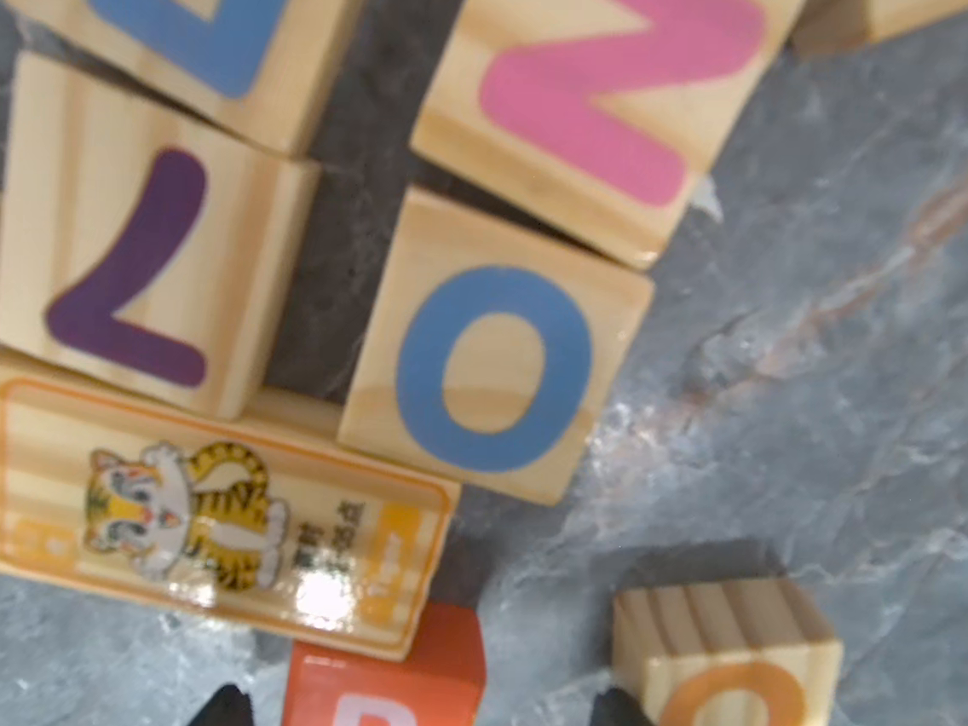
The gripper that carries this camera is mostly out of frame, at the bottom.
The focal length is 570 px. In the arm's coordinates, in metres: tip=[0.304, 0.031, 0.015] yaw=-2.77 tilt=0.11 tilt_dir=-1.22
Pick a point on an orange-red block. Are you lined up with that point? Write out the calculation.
Orange-red block: pixel (377, 720)
Spot straight below the gripper: (433, 712)
Offset right in the image ≈ -0.009 m
Offset up in the image ≈ 0.005 m
Image right, in the arm's axes = (cos(yaw), sin(yaw)) = (cos(-2.77), sin(-2.77)) = (-0.932, -0.363)
Image up, in the arm's axes = (-sin(yaw), cos(yaw)) = (0.363, -0.932)
Move = offset right · image right + offset up · image up = -0.009 · (-0.932, -0.363) + 0.005 · (0.363, -0.932) = (0.010, -0.001) m
Target = tip + move = (0.304, 0.031) + (0.010, -0.001) = (0.314, 0.030) m
Distance to move = √(0.010² + (-0.001)²) = 0.010 m
Lined up (within 0.02 m)? 0.010 < 0.02, so yes
